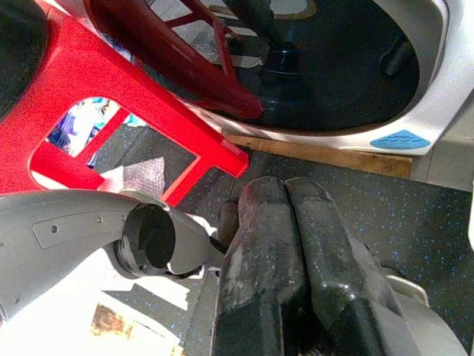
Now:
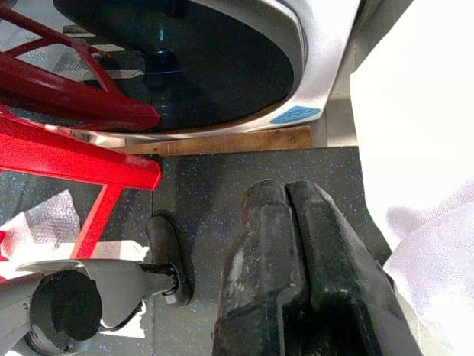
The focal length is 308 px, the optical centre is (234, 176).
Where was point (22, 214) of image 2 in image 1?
[121, 168]
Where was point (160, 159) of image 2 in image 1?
[251, 152]
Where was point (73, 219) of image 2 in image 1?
[160, 184]
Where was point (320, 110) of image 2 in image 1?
[429, 143]
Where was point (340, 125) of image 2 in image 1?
[445, 170]
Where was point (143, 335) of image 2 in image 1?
[185, 308]
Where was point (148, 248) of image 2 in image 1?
[215, 229]
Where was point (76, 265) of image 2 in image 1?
[163, 207]
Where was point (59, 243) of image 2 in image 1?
hidden
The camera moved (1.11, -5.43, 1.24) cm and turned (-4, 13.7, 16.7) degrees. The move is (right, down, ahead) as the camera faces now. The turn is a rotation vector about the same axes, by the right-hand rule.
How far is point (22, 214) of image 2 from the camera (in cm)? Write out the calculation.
Match in image 1: (121, 168)
Lens distortion: small
Without the rotation = (121, 168) rotated by (4, -13.7, -16.7) degrees = (28, 193)
Parallax in y = 193 - 214 = -21 px
Pixels from centre = 193 - 176 = 17 px
Depth = (focal length × move down - pixels from centre × move ahead) / parallax = (308 × (-5.43) - 17 × 1.24) / (-21) = (-1672.44 - 21.08) / (-21) = -1693.52 / (-21) = 80.6 cm
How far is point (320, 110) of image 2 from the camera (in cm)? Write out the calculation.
Match in image 1: (429, 143)
Lens distortion: small
Without the rotation = (429, 143) rotated by (4, -13.7, -16.7) degrees = (322, 86)
Parallax in y = 86 - 110 = -24 px
Pixels from centre = 86 - 176 = -90 px
Depth = (focal length × move down - pixels from centre × move ahead) / parallax = (308 × (-5.43) - (-90) × 1.24) / (-24) = (-1672.44 - (-111.6)) / (-24) = -1560.84 / (-24) = 65.0 cm
